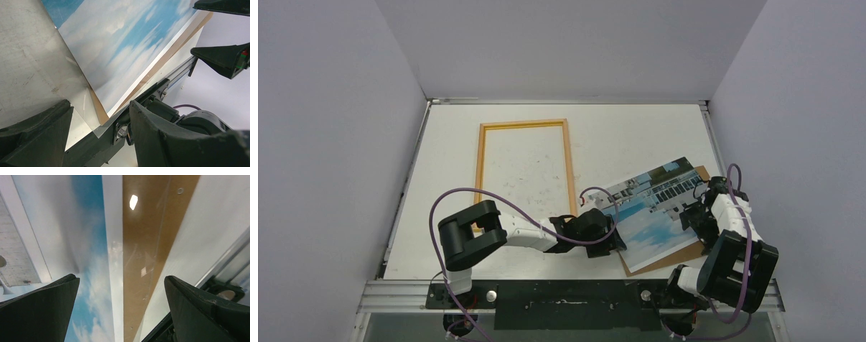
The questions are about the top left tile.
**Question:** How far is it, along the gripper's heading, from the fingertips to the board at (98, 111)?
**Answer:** About 1.9 cm.

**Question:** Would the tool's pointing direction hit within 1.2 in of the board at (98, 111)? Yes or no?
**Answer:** No

